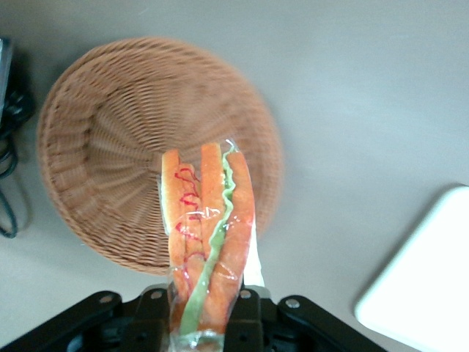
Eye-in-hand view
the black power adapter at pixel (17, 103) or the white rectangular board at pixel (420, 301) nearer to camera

black power adapter

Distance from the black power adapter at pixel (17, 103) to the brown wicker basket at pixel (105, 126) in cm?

10.7

